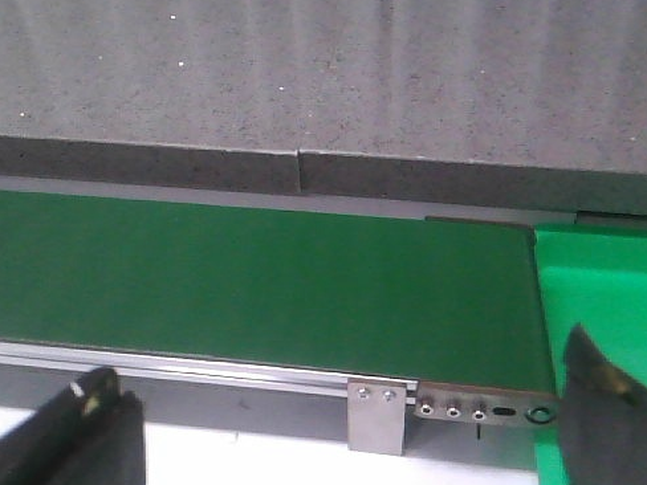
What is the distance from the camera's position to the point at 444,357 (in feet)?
1.259

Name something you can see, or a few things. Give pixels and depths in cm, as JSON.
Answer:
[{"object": "green belt", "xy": [219, 284], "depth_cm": 43.6}]

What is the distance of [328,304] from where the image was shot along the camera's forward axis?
0.418m

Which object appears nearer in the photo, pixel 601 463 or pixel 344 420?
pixel 601 463

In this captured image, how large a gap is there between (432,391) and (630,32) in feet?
1.747

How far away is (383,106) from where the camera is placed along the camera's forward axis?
57.9 centimetres

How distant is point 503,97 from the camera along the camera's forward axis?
58.8cm

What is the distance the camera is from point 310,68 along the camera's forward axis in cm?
64.8

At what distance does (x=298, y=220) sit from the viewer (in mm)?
484

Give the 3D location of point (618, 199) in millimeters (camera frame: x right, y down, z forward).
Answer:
(226, -33, 499)

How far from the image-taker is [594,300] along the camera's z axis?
0.512 metres

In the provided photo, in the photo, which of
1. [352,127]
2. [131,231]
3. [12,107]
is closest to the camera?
[131,231]

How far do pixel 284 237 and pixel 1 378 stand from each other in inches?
8.75

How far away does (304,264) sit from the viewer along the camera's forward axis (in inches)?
17.64

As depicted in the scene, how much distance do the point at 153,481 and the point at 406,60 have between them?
1.498ft

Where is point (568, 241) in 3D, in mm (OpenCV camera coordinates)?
(198, -1, 529)

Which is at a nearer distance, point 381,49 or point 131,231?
point 131,231

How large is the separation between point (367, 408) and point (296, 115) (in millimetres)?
282
